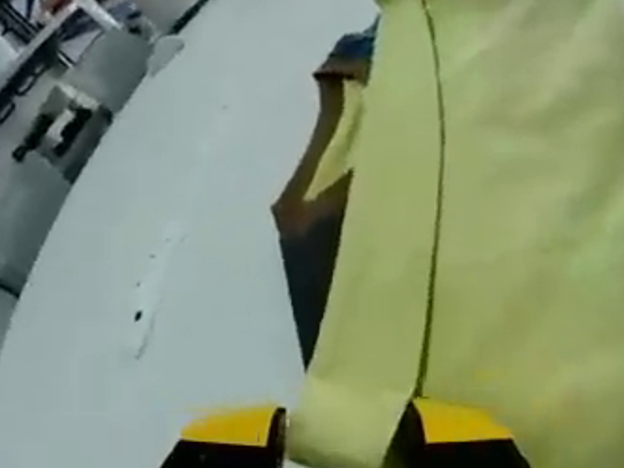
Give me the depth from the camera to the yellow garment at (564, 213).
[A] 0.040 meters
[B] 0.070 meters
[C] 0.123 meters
[C]

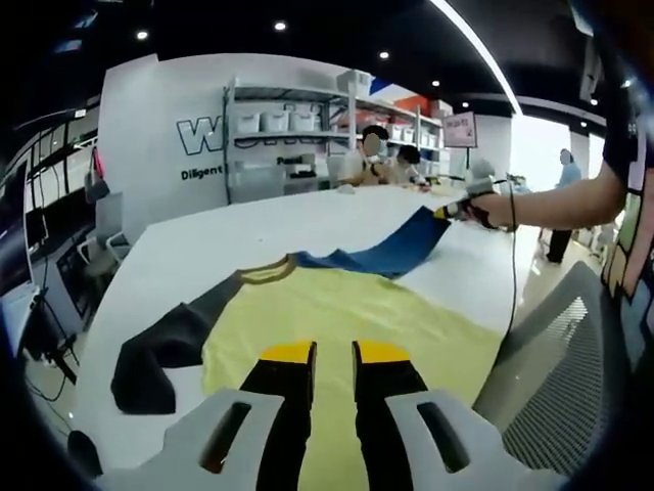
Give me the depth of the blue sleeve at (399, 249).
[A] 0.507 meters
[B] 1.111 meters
[A]

